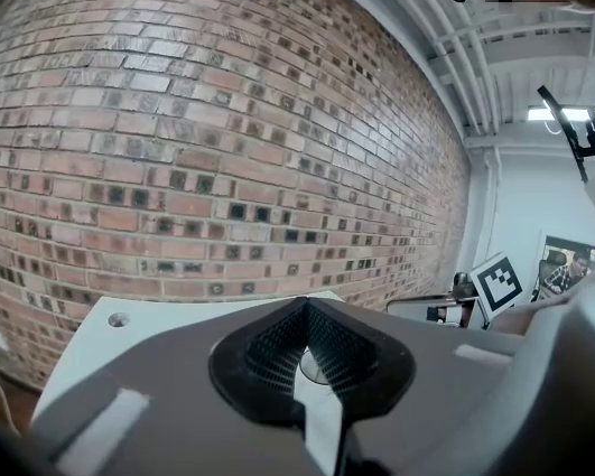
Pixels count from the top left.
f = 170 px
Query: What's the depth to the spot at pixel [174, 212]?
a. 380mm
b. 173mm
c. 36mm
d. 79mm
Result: a
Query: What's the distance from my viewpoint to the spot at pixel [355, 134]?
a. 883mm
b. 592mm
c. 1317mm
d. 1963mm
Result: b
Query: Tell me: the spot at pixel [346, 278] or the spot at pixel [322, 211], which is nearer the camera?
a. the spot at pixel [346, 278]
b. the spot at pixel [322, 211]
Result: b
